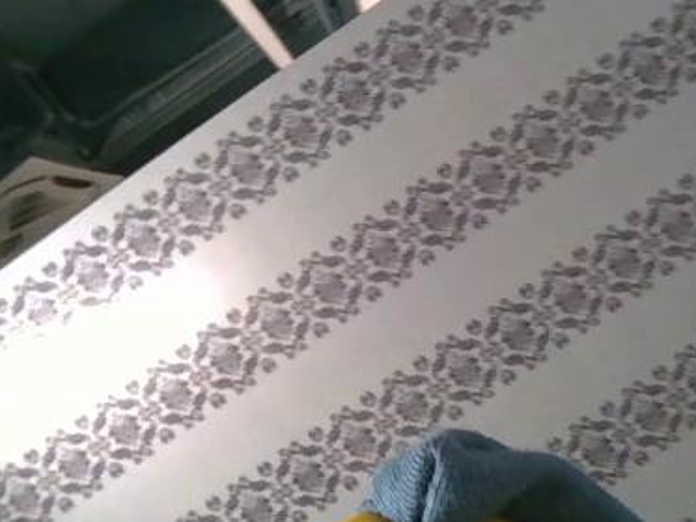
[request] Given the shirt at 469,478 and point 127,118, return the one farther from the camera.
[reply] Point 127,118.
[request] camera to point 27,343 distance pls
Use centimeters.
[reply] 72.6cm.
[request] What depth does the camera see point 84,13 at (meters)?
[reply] 2.484m.
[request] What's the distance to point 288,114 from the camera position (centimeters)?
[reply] 69.7cm.
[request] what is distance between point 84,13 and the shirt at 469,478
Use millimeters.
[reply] 2681mm.
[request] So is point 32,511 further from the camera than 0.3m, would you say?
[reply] Yes.
